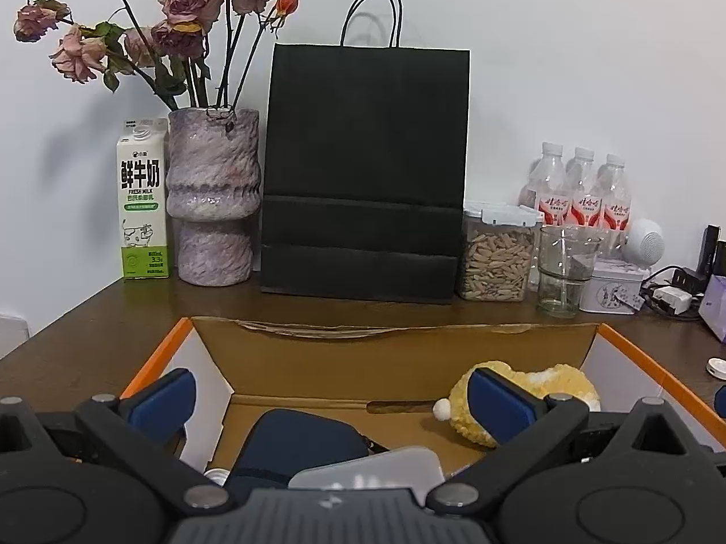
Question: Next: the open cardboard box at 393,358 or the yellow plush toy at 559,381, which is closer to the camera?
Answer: The yellow plush toy

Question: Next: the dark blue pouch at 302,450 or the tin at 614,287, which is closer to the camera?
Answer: The dark blue pouch

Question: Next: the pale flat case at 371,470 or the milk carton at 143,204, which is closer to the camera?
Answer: The pale flat case

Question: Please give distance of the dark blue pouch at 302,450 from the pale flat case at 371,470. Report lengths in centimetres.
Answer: Approximately 8.3 cm

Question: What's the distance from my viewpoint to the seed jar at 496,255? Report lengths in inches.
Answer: Approximately 21.5 in

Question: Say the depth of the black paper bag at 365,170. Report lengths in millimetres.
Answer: Approximately 530 mm

